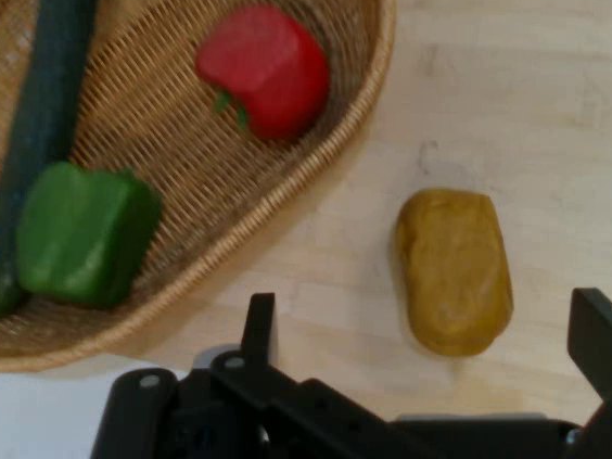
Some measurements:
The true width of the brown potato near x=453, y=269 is 5.4cm.
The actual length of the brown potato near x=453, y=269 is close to 9.0cm.
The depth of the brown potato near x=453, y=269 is 33.4cm.
